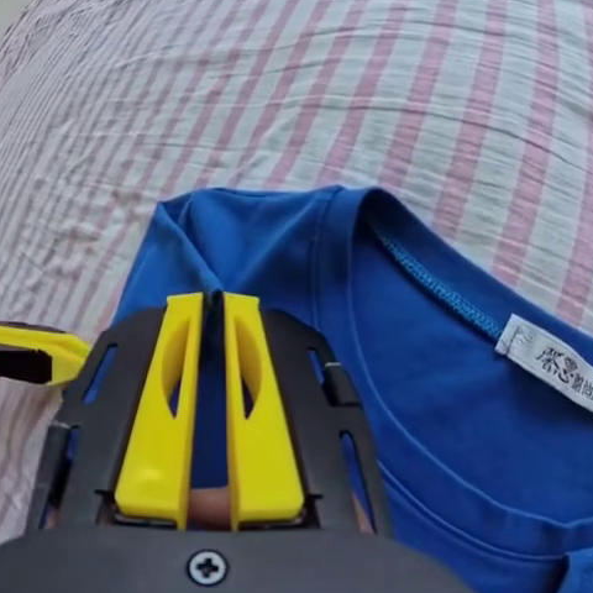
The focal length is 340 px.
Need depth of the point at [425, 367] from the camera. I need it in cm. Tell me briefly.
Along the camera's viewing axis, the point at [425, 367] is 17.4 cm out.
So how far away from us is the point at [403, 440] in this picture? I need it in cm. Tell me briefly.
Seen from the camera, the point at [403, 440] lies at a depth of 16.7 cm.
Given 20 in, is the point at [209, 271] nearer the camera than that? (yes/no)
yes
